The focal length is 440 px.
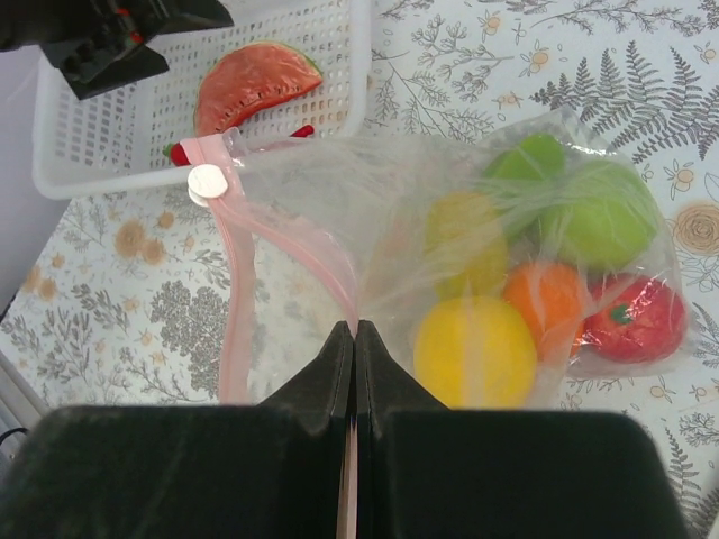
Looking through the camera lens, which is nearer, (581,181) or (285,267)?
(581,181)

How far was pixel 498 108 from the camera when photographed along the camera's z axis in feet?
1.287

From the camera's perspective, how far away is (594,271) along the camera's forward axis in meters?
0.301

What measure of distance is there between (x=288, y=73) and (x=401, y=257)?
0.219m

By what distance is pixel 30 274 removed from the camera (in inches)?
22.32

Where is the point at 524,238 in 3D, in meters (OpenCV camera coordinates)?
(0.123, -0.027, 0.330)

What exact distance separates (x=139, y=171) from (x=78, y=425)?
549mm

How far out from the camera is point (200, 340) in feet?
1.527

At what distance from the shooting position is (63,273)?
1.791ft

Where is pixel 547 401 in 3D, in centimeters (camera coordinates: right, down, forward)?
(14.2, 9.6, 33.2)

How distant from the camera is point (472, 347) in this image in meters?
0.270

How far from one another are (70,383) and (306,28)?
1.604 ft

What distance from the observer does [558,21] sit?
0.384 metres

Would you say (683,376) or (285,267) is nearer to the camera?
(683,376)

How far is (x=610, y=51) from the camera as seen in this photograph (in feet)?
1.205

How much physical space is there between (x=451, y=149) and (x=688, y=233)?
198mm

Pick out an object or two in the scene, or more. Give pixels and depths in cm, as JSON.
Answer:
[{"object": "zip-top bag", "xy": [381, 202], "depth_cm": 41.1}]

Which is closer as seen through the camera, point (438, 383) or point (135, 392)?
point (438, 383)
